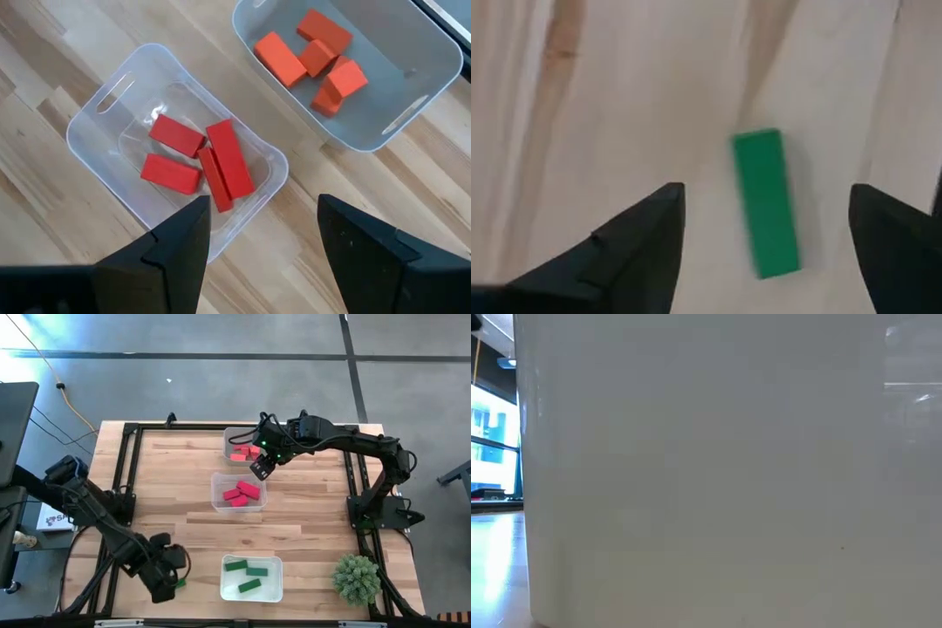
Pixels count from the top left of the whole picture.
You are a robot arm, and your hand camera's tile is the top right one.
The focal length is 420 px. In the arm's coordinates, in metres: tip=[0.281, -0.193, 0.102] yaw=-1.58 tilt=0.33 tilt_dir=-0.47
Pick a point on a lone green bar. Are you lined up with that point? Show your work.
Lone green bar: pixel (764, 204)
Spot straight below the gripper: (722, 155)
Error right in the picture: about 0.020 m
Error up in the picture: about -0.024 m
Picture right, in the arm's axes = (cos(yaw), sin(yaw)) = (cos(-1.58), sin(-1.58)) = (-0.009, -1.000)
Picture up, in the arm's axes = (-sin(yaw), cos(yaw)) = (1.000, -0.009)
Move = error right * picture right + error up * picture up = 0.020 * (-0.009, -1.000) + (-0.024) * (1.000, -0.009) = (-0.024, -0.020) m
Target = tip + move = (0.281, -0.193) + (-0.024, -0.020) = (0.257, -0.213) m
Distance to move = sqrt((-0.024)^2 + (-0.020)^2) = 0.031 m
Lined up (within 0.02 m)? 0.031 >= 0.02, so no
